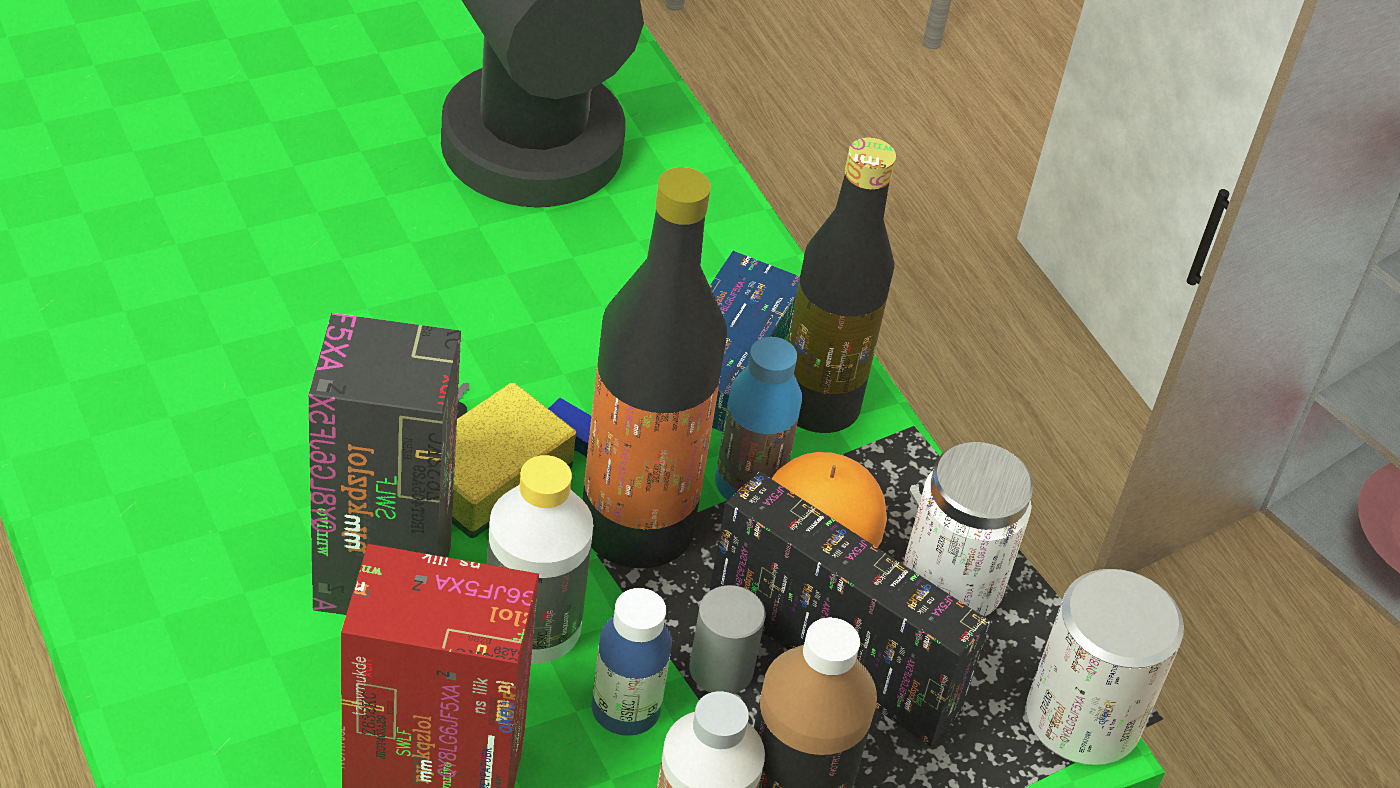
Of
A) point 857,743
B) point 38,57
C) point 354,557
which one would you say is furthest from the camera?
point 38,57

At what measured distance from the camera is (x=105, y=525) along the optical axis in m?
1.485

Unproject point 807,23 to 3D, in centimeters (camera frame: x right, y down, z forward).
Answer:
(15.7, -54.1, 338.5)

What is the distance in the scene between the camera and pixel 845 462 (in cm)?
149.2

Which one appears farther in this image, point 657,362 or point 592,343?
point 592,343

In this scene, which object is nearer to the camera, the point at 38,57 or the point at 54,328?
the point at 54,328

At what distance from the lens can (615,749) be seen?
1.410m

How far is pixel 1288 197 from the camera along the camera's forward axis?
2307 millimetres

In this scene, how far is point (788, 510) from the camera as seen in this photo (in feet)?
4.690

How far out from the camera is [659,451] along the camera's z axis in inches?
56.06

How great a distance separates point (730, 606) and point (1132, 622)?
0.242 meters

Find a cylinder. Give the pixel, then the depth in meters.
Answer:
(727, 639), 1.403 meters

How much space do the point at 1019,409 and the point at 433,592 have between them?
5.658 feet

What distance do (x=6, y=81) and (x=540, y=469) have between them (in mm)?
654

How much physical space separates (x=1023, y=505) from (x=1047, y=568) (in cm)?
131.1

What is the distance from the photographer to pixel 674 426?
1.410 meters

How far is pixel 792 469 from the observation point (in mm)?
1488

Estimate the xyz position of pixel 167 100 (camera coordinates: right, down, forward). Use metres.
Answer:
(-0.407, -0.224, 1.770)
